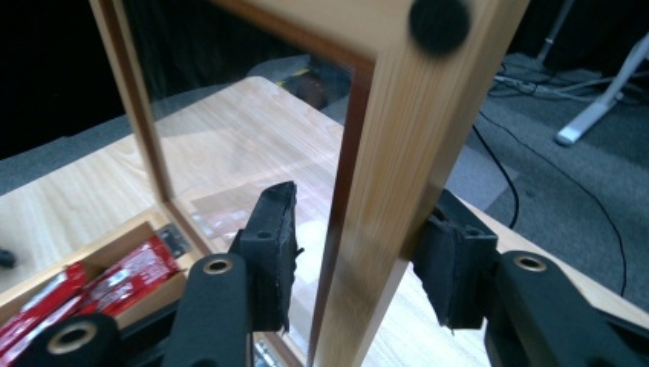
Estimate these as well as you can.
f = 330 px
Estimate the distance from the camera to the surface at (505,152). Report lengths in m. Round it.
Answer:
1.4 m
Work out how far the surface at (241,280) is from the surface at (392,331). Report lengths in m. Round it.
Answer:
0.3 m
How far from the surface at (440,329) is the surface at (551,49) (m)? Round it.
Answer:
1.9 m
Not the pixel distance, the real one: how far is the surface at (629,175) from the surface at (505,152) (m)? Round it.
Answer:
0.4 m
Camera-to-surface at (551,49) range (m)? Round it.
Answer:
1.7 m
